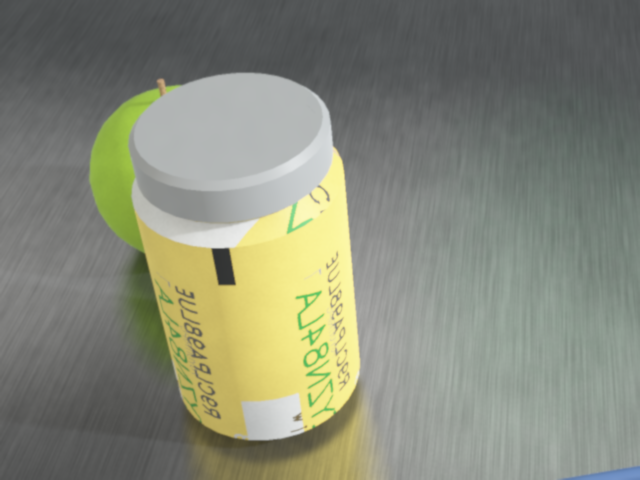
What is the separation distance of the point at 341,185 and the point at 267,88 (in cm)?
3.7

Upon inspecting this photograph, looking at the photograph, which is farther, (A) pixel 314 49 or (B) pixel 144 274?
(A) pixel 314 49

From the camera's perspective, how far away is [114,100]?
1.728ft

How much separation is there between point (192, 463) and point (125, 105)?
0.14m

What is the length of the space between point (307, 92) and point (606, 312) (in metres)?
0.15

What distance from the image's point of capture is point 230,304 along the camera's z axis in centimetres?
30.7

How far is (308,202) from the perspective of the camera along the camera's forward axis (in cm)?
30.0

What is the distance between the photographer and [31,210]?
0.46 metres

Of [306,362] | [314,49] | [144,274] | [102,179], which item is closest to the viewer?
[306,362]

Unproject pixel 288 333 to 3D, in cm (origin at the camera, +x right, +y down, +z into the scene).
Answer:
(-0.9, 2.8, 31.8)

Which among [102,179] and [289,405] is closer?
[289,405]

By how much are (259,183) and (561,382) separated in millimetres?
142

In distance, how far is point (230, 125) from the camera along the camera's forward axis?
303mm

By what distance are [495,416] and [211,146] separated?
0.14 metres

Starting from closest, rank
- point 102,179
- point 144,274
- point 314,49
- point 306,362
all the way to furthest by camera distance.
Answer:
point 306,362, point 102,179, point 144,274, point 314,49

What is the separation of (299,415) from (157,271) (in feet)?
0.23

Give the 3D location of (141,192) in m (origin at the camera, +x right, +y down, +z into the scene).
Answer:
(-0.051, -0.014, 0.303)

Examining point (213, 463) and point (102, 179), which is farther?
point (102, 179)

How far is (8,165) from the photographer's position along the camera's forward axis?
0.49 metres

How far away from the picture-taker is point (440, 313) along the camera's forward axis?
0.39 m

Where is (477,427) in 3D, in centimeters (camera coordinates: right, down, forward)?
(5.2, 6.2, 35.1)

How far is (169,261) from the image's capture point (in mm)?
305

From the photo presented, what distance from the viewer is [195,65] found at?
0.55 meters
